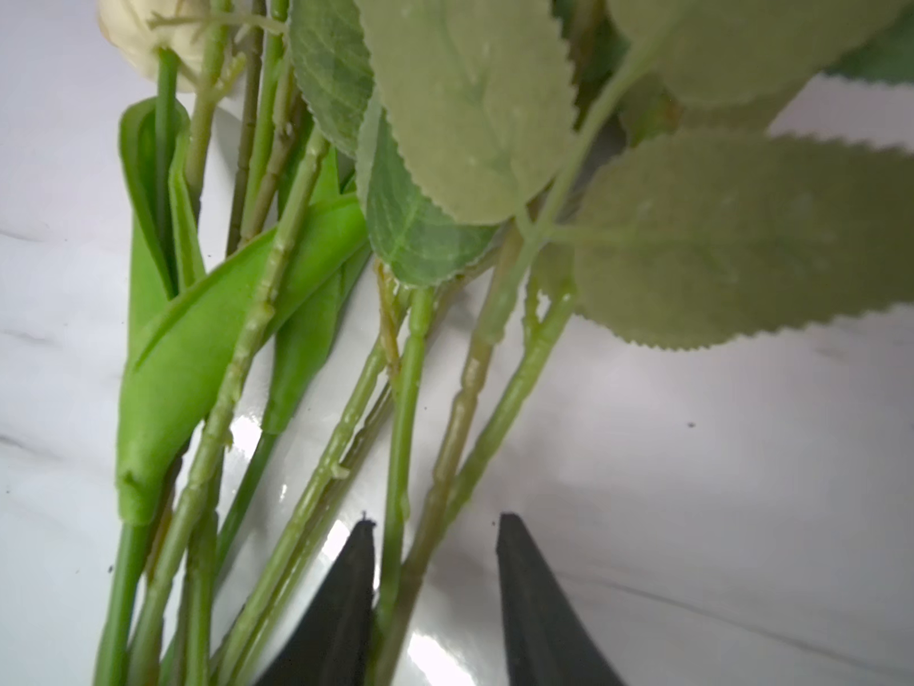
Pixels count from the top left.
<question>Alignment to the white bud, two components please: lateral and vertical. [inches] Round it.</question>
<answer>4 left; 4 up</answer>
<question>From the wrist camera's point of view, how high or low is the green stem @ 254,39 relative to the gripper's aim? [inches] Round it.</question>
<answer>4 up</answer>
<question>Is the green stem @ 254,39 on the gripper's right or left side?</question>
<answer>left</answer>
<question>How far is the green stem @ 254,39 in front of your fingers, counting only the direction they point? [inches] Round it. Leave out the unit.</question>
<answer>3</answer>
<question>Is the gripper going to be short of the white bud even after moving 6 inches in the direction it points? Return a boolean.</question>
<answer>False</answer>
